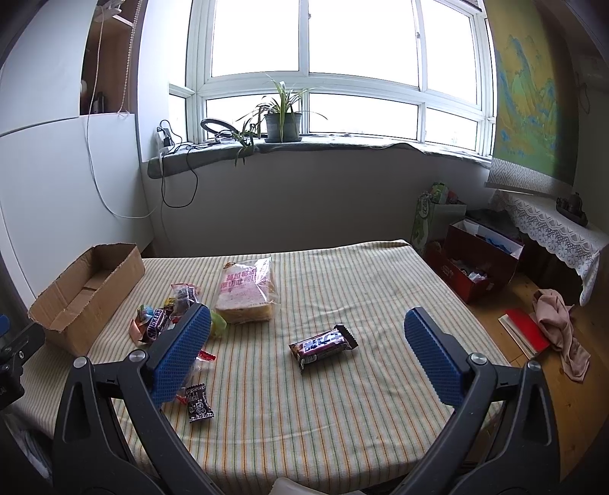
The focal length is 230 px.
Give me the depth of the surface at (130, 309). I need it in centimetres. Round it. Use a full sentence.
In this image, the depth of the surface at (130, 309) is roughly 31 cm.
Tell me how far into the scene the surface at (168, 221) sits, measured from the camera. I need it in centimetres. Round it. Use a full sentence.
The surface at (168, 221) has a depth from the camera of 80 cm.
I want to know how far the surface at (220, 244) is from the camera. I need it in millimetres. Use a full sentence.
Looking through the camera, the surface at (220, 244) is about 867 mm away.
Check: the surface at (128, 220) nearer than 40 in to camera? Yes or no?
Yes
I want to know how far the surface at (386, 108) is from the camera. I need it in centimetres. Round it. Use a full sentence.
The surface at (386, 108) appears at a camera distance of 141 cm.
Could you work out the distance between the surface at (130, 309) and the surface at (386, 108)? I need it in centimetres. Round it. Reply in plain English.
Straight-line distance, the surface at (130, 309) to the surface at (386, 108): 176 cm.
